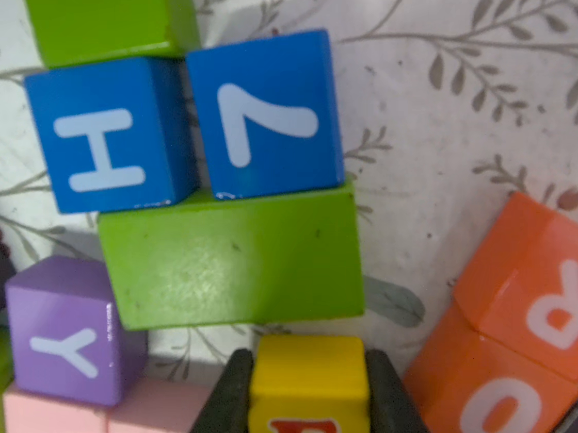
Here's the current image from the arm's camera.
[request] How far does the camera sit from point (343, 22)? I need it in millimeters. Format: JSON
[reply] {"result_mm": 76}
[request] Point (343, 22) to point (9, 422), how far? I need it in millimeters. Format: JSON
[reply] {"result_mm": 133}
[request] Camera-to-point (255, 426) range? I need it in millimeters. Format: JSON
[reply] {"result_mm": 83}
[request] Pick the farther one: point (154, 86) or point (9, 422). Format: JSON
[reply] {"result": "point (9, 422)"}
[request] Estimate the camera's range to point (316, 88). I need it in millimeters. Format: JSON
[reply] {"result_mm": 67}
